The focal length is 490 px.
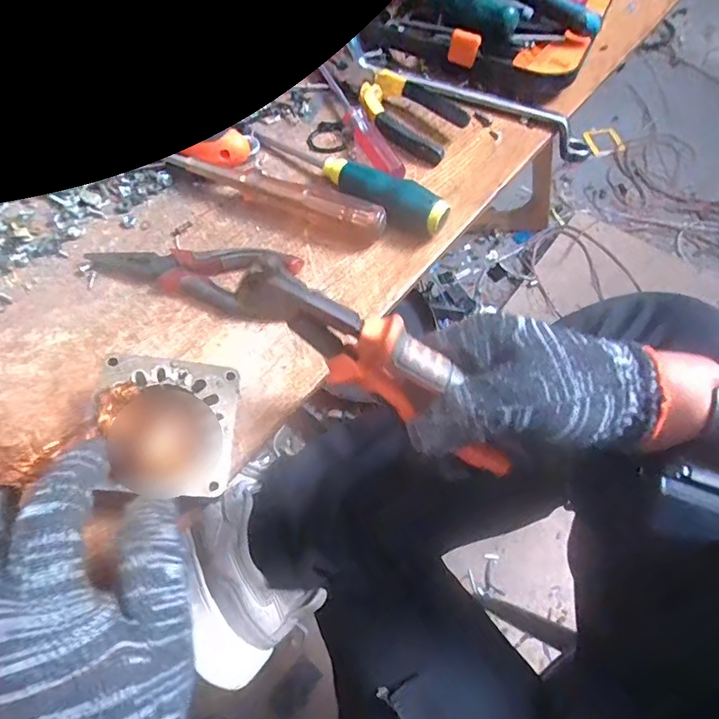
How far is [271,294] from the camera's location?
10.28 inches

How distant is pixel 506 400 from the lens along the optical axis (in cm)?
23.4

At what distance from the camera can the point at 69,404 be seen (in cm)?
32.2

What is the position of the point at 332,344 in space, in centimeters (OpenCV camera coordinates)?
(-1.5, -0.8, 27.8)

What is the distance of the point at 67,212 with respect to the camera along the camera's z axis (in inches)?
15.42

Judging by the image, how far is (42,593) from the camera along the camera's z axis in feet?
0.63

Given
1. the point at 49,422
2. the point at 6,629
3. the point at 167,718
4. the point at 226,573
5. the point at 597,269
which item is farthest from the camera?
the point at 597,269

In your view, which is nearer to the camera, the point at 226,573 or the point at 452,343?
the point at 452,343

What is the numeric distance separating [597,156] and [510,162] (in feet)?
4.20

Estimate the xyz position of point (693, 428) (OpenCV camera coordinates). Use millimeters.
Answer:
(166, 34, 243)

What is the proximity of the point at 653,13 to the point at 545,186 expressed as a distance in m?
0.74

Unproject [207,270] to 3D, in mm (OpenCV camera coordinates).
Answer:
(-112, -66, 359)

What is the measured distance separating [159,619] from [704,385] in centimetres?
28.1

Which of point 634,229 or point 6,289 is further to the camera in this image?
point 634,229

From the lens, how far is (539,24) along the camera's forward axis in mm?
461

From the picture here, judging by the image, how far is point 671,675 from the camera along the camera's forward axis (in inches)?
13.84

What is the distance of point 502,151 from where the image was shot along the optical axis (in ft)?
1.41

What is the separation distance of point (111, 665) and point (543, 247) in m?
1.32

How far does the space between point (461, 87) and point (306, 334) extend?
12.37 inches

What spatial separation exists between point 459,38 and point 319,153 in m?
0.16

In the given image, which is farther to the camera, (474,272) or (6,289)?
(474,272)

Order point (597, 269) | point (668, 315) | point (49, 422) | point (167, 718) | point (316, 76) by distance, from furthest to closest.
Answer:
point (597, 269) → point (316, 76) → point (668, 315) → point (49, 422) → point (167, 718)

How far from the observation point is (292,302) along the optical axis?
26.1 cm
